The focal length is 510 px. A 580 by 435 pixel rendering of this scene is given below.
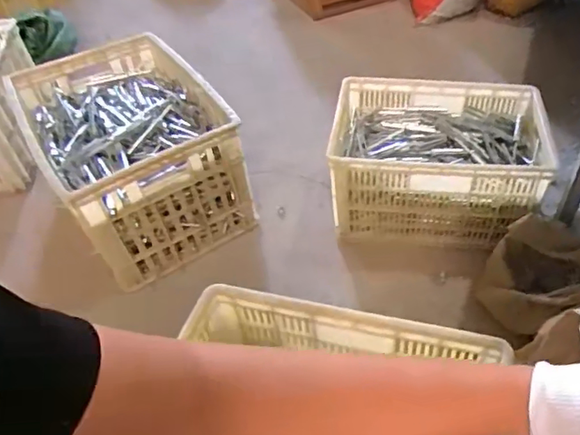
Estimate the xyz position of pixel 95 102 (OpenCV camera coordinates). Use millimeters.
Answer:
(-418, -257, 1184)

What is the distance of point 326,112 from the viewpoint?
1.617 meters

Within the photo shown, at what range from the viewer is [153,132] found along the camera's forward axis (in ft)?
3.694

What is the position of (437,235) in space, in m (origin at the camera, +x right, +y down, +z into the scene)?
(0.334, 0.040, 1.109)

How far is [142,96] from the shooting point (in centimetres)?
119.6

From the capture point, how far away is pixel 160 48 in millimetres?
1289

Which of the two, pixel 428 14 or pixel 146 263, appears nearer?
pixel 146 263

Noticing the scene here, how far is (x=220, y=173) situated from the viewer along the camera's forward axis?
3.614 feet

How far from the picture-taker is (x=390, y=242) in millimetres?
1093

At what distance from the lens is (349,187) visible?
1.054 m

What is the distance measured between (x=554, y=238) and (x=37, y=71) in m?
1.177

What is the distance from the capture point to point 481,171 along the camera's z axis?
3.121 ft

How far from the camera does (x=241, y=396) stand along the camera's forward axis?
325 millimetres

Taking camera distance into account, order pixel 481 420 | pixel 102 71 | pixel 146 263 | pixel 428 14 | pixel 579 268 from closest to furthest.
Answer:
pixel 481 420 < pixel 579 268 < pixel 146 263 < pixel 102 71 < pixel 428 14

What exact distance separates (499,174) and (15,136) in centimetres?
112.7

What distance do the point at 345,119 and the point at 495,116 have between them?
36.3cm

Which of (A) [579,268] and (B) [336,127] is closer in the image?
(A) [579,268]

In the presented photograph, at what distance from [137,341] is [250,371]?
0.229 ft

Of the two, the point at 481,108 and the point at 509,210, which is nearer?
the point at 509,210

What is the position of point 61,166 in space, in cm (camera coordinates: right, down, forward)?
(-44.3, -10.4, 108.5)

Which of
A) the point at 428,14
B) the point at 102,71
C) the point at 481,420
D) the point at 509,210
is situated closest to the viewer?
the point at 481,420

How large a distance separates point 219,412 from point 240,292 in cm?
47.7

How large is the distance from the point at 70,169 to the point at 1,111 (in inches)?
13.00
